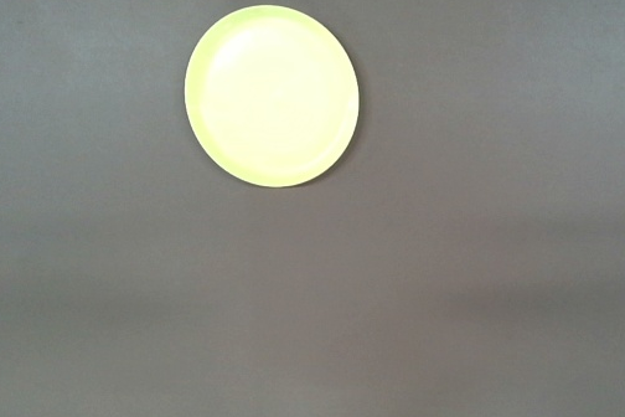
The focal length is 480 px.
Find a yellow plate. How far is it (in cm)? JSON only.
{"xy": [270, 89], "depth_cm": 52.0}
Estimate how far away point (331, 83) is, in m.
0.52
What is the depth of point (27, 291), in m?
0.58
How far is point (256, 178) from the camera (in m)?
0.54
